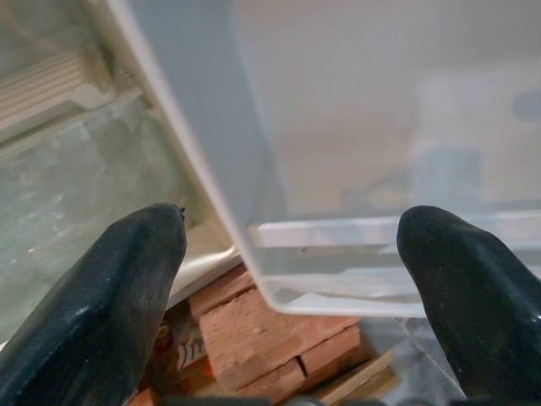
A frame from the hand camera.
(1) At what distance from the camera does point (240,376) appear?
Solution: It's roughly 45 cm from the lens.
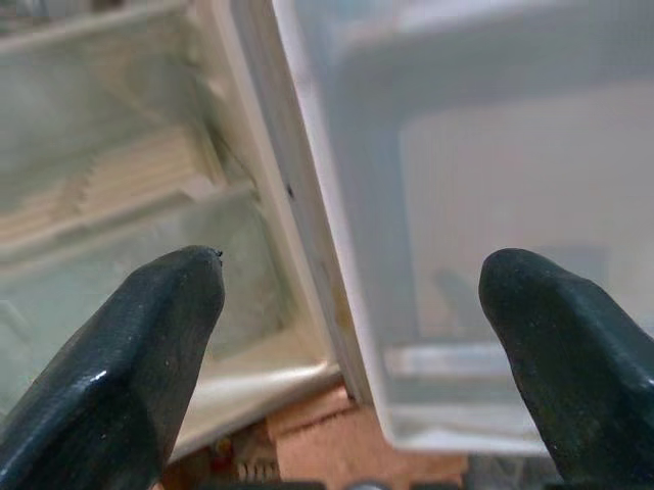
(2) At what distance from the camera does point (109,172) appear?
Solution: It's roughly 48 cm from the lens.
